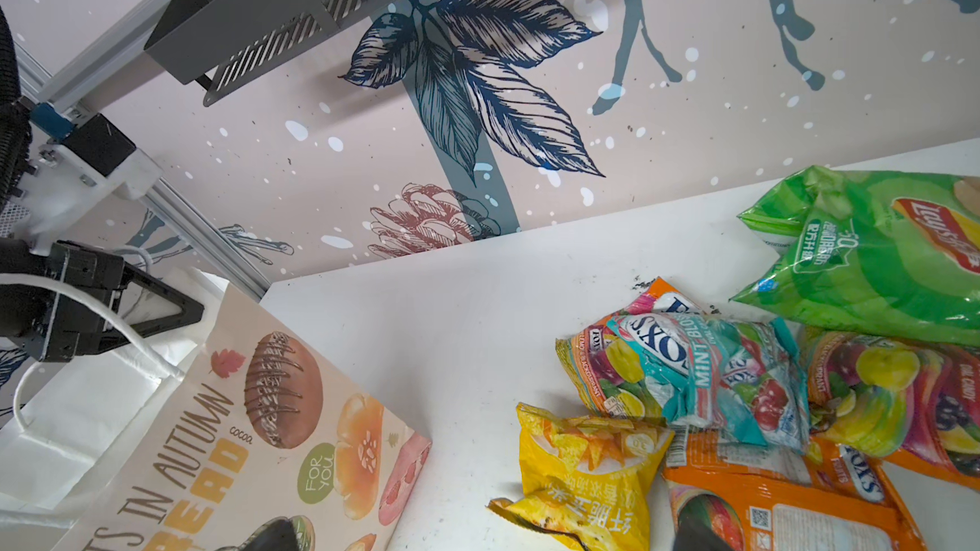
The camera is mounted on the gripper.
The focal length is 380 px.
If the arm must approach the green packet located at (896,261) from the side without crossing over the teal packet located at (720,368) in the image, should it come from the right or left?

right

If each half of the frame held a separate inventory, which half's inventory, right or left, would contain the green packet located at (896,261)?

right

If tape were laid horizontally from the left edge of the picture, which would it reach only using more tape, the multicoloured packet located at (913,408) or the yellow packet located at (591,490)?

the multicoloured packet

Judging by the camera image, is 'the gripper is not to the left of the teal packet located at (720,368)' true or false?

false

